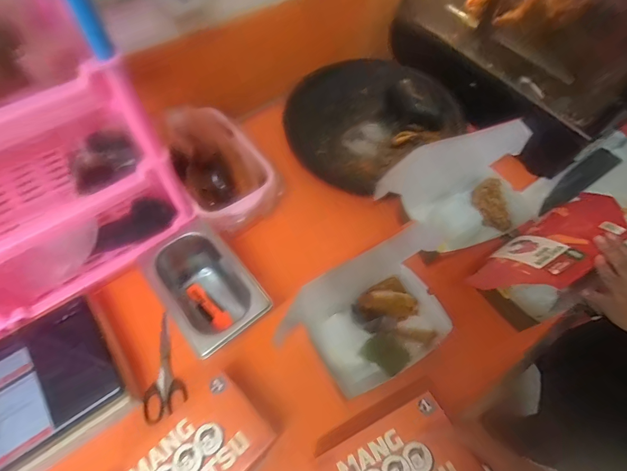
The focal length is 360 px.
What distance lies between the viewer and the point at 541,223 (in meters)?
0.566

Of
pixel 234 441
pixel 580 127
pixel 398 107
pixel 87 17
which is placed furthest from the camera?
pixel 398 107

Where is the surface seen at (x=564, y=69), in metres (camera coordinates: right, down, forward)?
(0.422, -0.279, 0.601)

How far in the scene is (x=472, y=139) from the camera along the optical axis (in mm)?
578

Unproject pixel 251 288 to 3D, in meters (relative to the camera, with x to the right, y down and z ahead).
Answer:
(-0.083, 0.071, 0.482)

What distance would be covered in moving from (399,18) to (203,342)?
0.779 metres

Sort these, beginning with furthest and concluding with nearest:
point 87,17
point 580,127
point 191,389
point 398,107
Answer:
1. point 398,107
2. point 580,127
3. point 191,389
4. point 87,17

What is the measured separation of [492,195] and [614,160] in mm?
373

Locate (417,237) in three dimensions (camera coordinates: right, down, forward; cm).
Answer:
(15.9, 0.3, 54.9)

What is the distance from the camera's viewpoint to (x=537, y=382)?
29.73 inches

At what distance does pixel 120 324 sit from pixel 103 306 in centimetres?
3.7

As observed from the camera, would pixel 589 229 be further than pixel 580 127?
No

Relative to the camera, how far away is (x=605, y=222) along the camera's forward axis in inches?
20.33

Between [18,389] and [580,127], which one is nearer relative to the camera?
[18,389]

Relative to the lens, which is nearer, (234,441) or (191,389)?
(234,441)

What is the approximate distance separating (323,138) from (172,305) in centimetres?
42.9

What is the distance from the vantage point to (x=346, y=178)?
667mm

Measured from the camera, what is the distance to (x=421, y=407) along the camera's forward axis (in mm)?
446

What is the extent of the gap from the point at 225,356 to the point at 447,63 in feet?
2.342

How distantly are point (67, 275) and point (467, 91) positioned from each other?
808 millimetres

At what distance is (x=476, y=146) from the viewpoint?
1.936 ft

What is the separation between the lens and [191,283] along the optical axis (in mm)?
577

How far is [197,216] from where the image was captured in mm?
565
